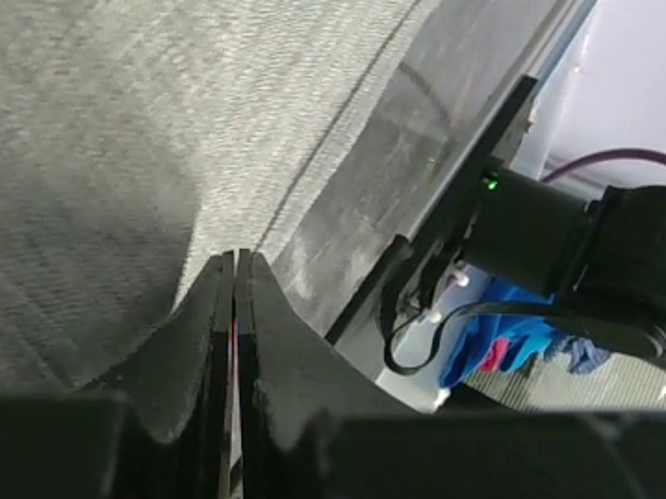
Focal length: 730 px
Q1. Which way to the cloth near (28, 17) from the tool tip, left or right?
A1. left

